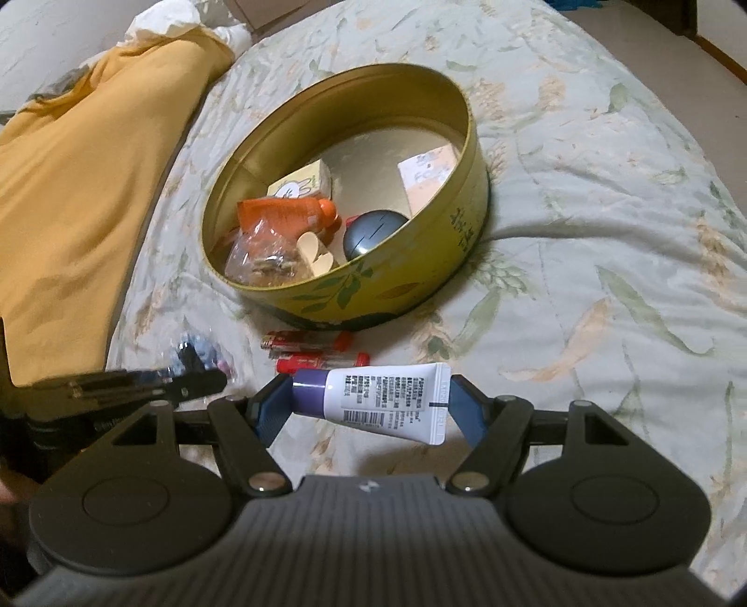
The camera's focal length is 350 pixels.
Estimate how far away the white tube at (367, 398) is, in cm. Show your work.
Actual size ≈ 5.8 cm
Edge pixels: (293, 393), (447, 405)
Size in the image = √((447 - 293)² + (405 - 393)²) = 154 px
Distance = focal length · actual size / size in the image = 350 · 5.8 / 154 = 13.2 cm
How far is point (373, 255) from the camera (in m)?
0.20
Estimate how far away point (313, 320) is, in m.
0.27
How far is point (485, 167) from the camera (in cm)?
26.1
